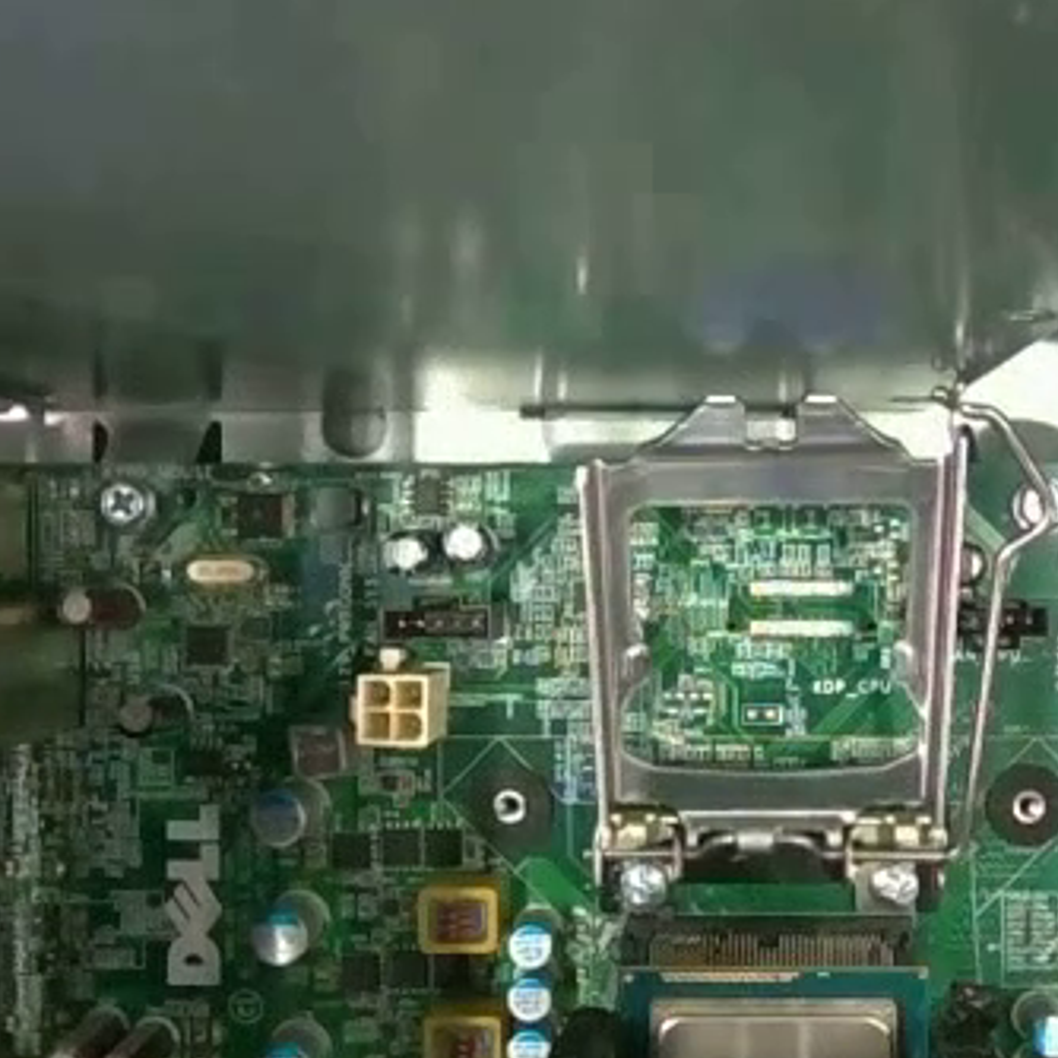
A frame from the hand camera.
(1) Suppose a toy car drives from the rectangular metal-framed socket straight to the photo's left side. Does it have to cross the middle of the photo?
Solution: Yes.
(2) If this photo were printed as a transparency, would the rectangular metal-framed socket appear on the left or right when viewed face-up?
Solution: Right.
